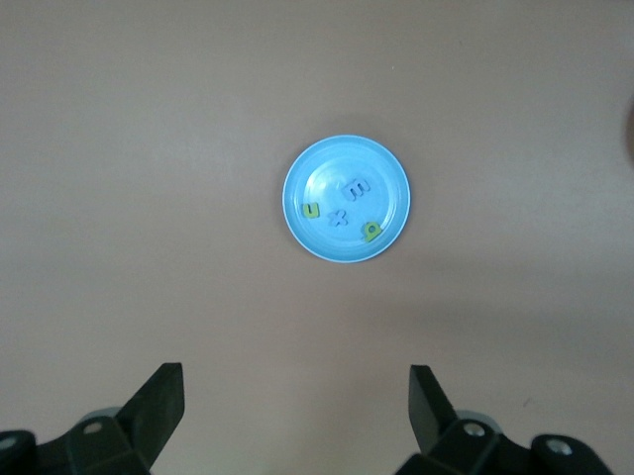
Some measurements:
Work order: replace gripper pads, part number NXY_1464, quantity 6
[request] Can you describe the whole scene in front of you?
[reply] A round blue plate holding four small letter shapes, two blue and two yellow-green, sits on a plain greyish-beige surface. Two black gripper fingers reach in from the bottom corners, and a bit of something dark reddish-brown shows at the right edge.
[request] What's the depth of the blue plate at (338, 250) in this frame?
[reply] 622 millimeters
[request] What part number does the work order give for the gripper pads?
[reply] NXY_1464
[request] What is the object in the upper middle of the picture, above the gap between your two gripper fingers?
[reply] It is a small round plate with a few letter shapes on it.
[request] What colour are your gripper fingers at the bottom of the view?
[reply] Black
